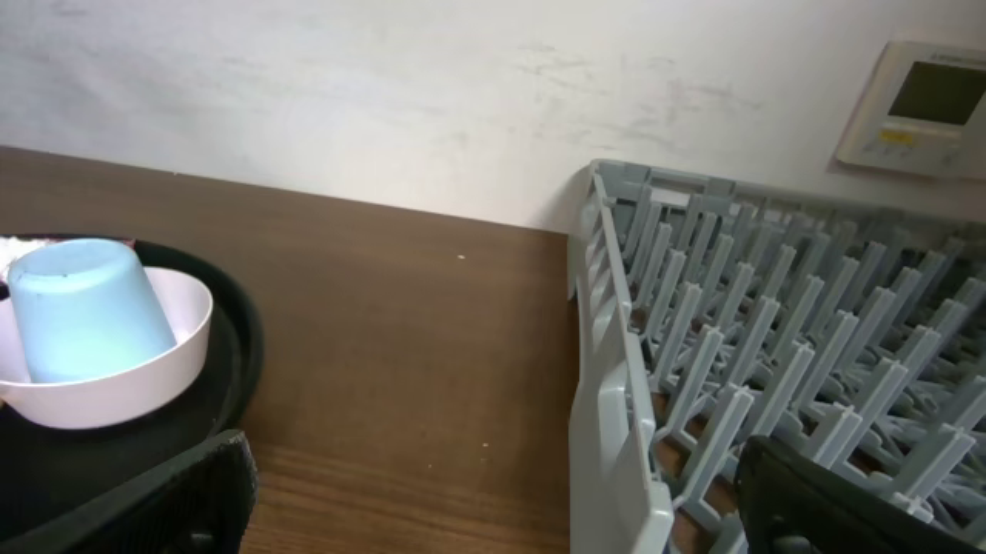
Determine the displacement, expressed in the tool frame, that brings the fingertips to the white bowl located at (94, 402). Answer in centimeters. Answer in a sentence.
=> The fingertips will meet the white bowl located at (94, 402) after a gripper-frame move of 20.9 cm to the left, 9.8 cm down and 13.6 cm forward.
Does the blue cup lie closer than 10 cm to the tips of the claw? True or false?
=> False.
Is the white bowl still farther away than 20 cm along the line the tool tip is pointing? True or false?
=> False.
